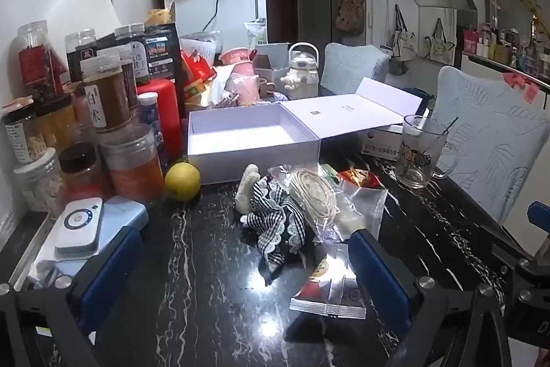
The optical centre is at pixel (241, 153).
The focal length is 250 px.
Input: Output the position of the lemon relative to the camera: x, y, z in meters, axes x forward, y right, z down.
Output: (0.345, -0.084, 0.036)
Input: What would the coordinates of the red canister be in the camera's reference frame (x forward, y right, z down), in meters?
Output: (0.440, -0.144, -0.071)
Input: how far is the plush toy from the camera along each axis (x forward, y right, z down)? give three numbers in meters.
Output: (0.313, 0.008, 0.039)
